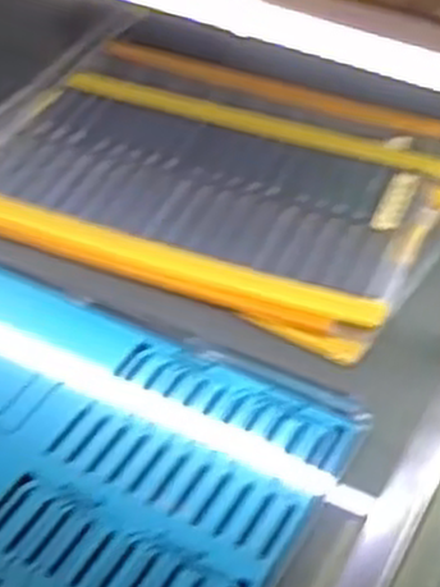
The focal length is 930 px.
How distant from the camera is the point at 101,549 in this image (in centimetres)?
68.1

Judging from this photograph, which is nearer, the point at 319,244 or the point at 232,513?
the point at 232,513

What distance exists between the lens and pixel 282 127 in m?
1.058

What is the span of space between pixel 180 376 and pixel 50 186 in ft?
1.007

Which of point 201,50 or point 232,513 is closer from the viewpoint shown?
point 232,513

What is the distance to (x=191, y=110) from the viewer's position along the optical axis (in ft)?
3.566

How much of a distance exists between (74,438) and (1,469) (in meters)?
0.062

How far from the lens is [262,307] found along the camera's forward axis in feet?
2.833

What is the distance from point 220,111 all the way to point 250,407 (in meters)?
0.428

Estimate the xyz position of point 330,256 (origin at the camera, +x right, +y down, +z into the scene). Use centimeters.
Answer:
(10.9, -3.6, 91.8)

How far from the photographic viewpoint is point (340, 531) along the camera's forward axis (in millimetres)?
687

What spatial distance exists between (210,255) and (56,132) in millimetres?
268

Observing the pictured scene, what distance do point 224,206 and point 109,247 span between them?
0.421ft

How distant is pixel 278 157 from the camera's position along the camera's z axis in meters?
1.019

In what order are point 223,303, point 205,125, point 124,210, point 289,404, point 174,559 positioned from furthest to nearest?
point 205,125 > point 124,210 > point 223,303 > point 289,404 > point 174,559

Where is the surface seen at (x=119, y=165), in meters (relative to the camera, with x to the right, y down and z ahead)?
(-0.108, -0.138, 1.034)

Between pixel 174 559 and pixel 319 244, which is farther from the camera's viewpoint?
pixel 319 244

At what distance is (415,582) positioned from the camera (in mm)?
659

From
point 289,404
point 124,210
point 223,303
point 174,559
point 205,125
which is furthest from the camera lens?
point 205,125

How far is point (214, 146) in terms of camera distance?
1046 mm

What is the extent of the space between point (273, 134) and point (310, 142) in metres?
0.043

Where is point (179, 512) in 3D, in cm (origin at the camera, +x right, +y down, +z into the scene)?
(-3.1, 16.7, 70.3)

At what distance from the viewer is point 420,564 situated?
669 mm
